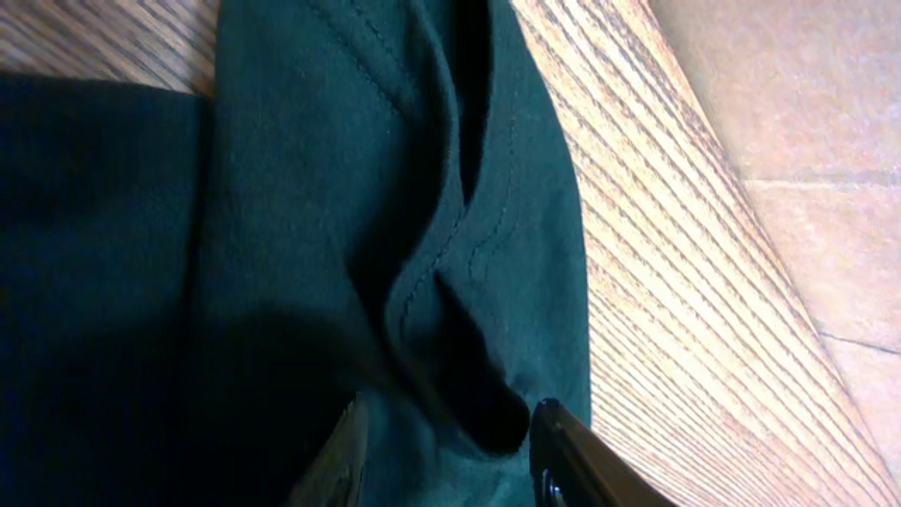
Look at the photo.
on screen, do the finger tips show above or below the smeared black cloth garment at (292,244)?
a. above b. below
b. below
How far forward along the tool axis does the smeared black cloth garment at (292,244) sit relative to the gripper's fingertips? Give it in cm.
1.6 centimetres
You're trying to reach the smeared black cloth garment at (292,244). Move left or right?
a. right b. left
b. left
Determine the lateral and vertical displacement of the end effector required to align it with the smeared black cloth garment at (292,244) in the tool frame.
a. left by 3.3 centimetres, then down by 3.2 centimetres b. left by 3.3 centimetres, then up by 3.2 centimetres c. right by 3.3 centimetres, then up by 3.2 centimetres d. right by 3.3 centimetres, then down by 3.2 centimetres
b. left by 3.3 centimetres, then up by 3.2 centimetres
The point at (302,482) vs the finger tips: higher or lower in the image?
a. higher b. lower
b. lower
